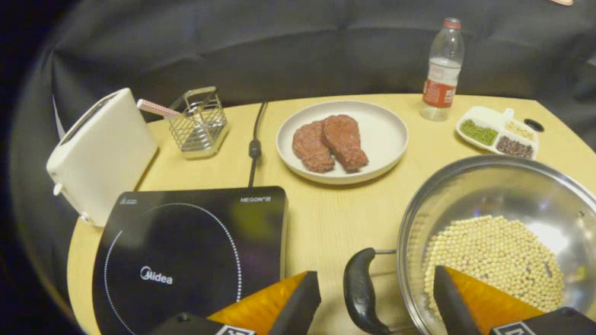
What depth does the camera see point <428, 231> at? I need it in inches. The depth is 8.7 inches.
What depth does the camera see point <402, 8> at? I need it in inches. The depth is 14.2 inches.
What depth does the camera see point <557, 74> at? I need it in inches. The depth is 13.6 inches.
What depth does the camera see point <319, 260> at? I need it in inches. The depth is 9.9 inches.
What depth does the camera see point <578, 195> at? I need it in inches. The depth is 5.5 inches.
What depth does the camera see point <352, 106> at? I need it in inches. The depth is 16.9 inches.
